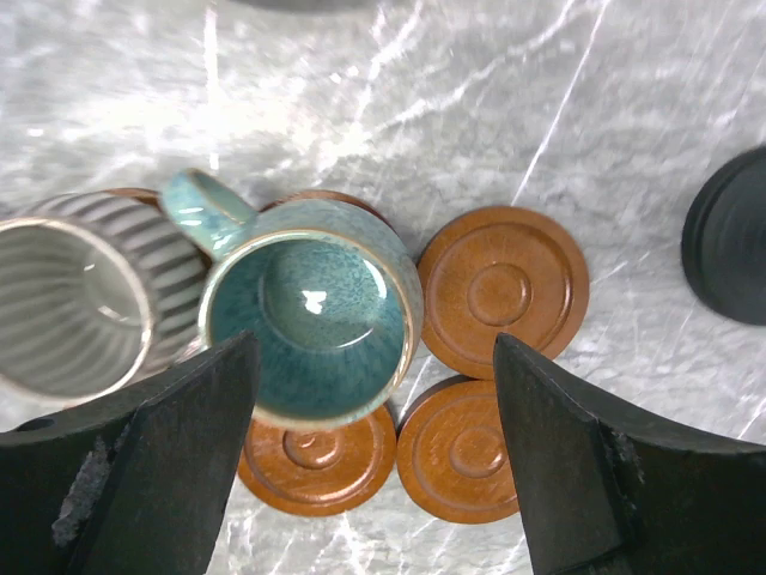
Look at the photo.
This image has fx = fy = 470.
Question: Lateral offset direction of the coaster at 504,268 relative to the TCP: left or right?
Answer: Should be right.

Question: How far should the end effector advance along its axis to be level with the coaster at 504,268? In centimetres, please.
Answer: The coaster at 504,268: 11.1 cm.

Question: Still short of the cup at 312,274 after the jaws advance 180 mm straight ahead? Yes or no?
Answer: no

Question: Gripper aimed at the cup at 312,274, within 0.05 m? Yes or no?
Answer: no

